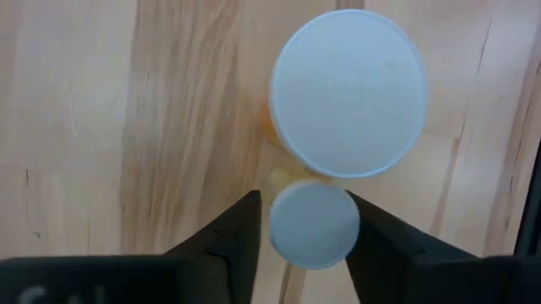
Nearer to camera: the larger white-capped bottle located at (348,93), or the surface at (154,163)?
The larger white-capped bottle located at (348,93).

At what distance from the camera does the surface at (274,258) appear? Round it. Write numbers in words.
Fourteen centimetres.

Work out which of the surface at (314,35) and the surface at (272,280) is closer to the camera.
The surface at (314,35).

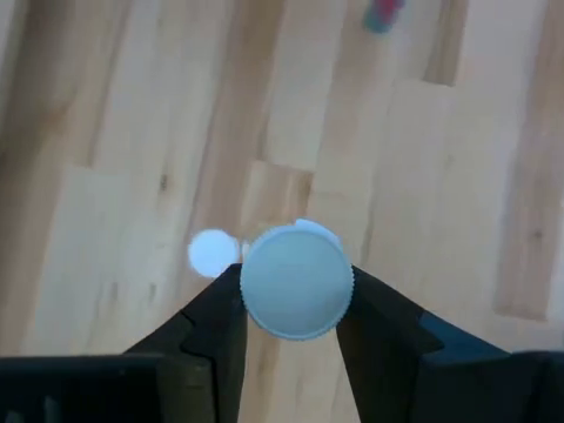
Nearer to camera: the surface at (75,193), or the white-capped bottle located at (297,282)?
The white-capped bottle located at (297,282).

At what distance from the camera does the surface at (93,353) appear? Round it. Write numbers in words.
Twenty-five centimetres.

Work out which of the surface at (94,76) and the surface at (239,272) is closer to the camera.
The surface at (239,272).

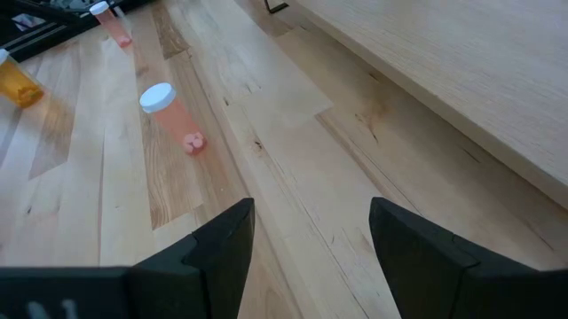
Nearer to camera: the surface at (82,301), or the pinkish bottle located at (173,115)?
The surface at (82,301).

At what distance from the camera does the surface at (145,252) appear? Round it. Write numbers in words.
Twenty-one centimetres.

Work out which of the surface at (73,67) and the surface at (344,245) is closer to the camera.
The surface at (344,245).

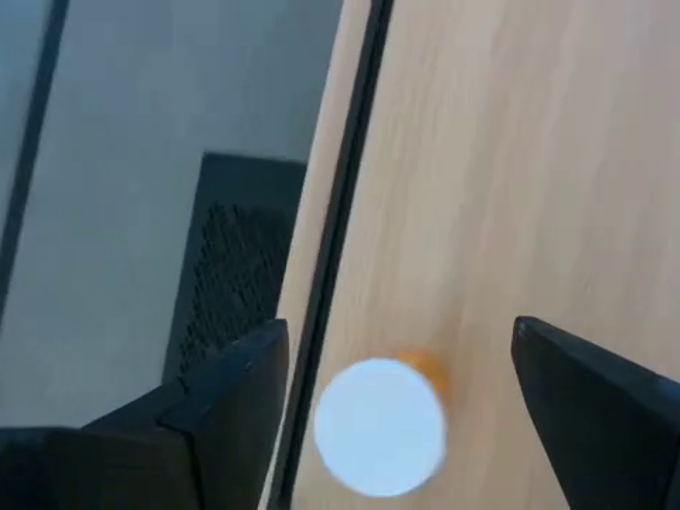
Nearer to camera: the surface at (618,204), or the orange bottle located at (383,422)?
The orange bottle located at (383,422).

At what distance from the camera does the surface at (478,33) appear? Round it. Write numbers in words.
Twenty-two centimetres.

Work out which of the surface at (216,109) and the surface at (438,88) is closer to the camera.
The surface at (438,88).

